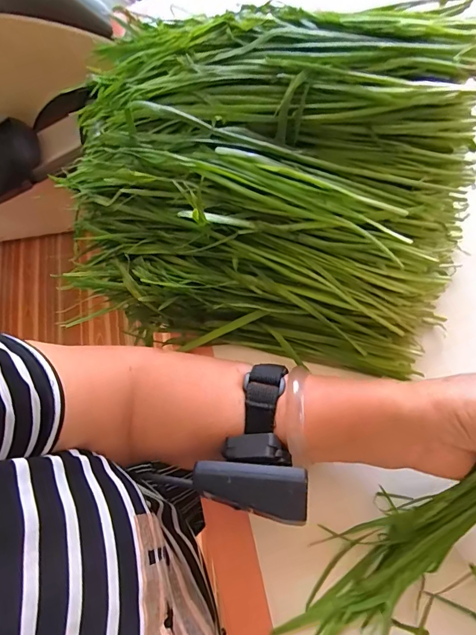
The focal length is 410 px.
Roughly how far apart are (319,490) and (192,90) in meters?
0.327

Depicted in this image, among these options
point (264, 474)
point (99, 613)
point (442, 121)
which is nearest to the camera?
point (99, 613)

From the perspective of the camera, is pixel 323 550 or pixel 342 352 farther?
pixel 342 352

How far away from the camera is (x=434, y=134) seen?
0.304 m

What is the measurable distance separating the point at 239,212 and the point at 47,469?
216 millimetres

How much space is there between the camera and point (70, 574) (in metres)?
0.175

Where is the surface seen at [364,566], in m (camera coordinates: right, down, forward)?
(0.090, 0.180, 0.293)

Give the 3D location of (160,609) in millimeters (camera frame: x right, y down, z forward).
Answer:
(-44, 166, 219)

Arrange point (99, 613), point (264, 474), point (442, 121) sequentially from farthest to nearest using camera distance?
point (442, 121) > point (264, 474) > point (99, 613)

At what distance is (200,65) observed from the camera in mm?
341

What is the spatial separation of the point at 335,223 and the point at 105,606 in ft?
0.878

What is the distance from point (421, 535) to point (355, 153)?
0.270m

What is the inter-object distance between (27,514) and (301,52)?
332 millimetres

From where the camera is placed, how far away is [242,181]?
12.16 inches

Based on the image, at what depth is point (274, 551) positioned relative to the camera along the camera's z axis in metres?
0.300

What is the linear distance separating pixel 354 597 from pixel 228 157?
0.330 metres

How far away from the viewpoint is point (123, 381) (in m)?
0.272

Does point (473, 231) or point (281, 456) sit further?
point (473, 231)

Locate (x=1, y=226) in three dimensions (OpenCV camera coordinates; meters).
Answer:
(-0.640, -0.240, 1.078)

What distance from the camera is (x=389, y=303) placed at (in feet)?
1.040

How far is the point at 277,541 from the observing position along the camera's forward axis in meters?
0.302

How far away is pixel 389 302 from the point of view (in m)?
0.316

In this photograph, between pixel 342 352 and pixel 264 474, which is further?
pixel 342 352
